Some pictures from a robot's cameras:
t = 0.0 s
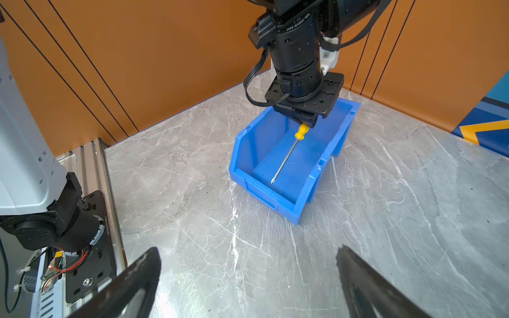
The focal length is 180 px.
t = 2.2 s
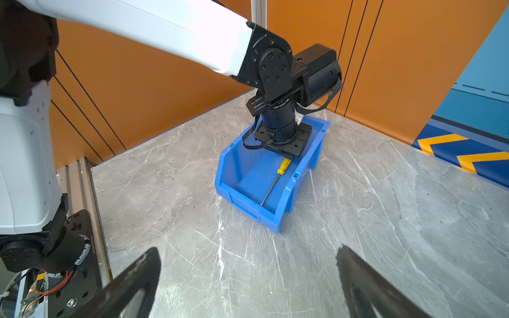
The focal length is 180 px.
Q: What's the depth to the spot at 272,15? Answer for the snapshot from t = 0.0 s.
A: 17.6 cm
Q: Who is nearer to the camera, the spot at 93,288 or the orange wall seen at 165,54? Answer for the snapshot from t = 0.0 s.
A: the spot at 93,288
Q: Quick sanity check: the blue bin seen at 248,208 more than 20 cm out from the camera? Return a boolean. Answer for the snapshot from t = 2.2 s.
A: true
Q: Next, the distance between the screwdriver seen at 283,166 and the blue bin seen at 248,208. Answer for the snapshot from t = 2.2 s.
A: 15.8 cm
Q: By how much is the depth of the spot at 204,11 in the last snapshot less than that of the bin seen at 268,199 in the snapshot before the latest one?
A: 15.4 cm
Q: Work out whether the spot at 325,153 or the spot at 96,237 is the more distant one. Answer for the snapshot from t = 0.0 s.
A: the spot at 96,237
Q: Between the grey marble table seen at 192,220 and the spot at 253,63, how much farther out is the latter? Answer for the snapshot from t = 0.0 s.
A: 39.0 cm
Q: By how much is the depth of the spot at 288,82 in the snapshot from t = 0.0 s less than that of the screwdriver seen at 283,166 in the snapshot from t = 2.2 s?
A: 22.9 cm
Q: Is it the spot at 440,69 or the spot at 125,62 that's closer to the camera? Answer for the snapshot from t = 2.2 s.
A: the spot at 440,69
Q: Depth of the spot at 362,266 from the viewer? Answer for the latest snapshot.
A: 7.5 cm
